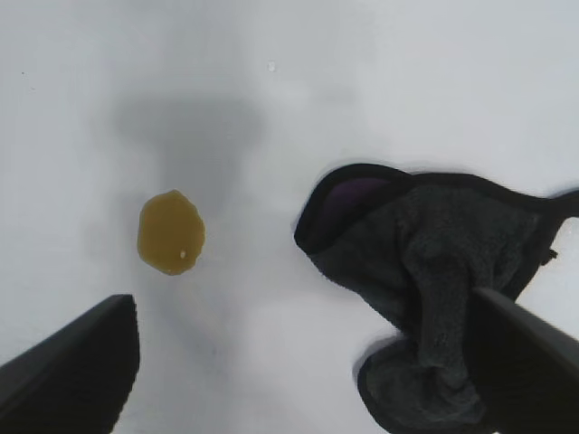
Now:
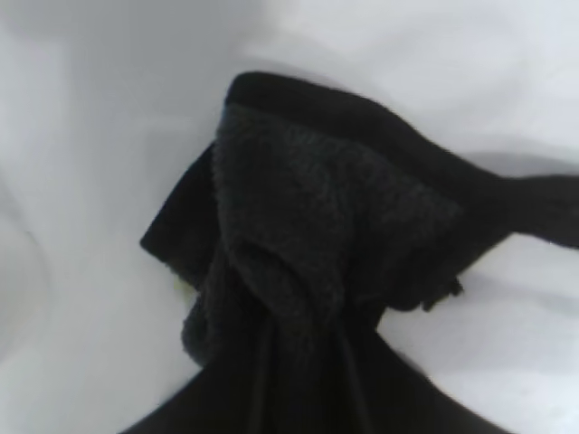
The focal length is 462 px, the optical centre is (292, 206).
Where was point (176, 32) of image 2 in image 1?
[129, 144]
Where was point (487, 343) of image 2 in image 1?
[260, 256]
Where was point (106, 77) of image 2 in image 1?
[101, 166]
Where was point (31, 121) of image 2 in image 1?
[69, 189]
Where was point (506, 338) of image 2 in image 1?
[266, 253]
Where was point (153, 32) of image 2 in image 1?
[119, 145]
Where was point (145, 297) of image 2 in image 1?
[118, 262]
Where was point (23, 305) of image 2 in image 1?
[63, 277]
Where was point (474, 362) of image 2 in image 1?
[256, 266]
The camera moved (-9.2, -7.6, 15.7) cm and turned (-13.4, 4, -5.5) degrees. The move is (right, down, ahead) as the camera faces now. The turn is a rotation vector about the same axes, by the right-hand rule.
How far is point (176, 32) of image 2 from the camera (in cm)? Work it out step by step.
Match in image 1: (129, 144)
Lens distortion: small
Corrected for the turn = (129, 144) rotated by (13.4, -4, 5.5) degrees = (92, 6)
Disparity in x = 92 − 176 = -84 px
Pixels from centre = 92 − 292 = -200 px
Depth = (focal length × move right − pixels from centre × move ahead) ÷ disparity = (462 × (-9.2) − (-200) × 15.7) ÷ (-84) = (-4250.4 − (-3140)) ÷ (-84) = -1110.4 ÷ (-84) = 13.2 cm
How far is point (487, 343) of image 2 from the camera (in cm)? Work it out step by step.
Match in image 1: (260, 256)
Lens distortion: small
Corrected for the turn = (260, 256) rotated by (13.4, -4, 5.5) degrees = (228, 143)
Disparity in x = 228 − 487 = -259 px
Pixels from centre = 228 − 292 = -64 px
Depth = (focal length × move right − pixels from centre × move ahead) ÷ disparity = (462 × (-9.2) − (-64) × 15.7) ÷ (-259) = (-4250.4 − (-1004.8)) ÷ (-259) = -3245.6 ÷ (-259) = 12.5 cm
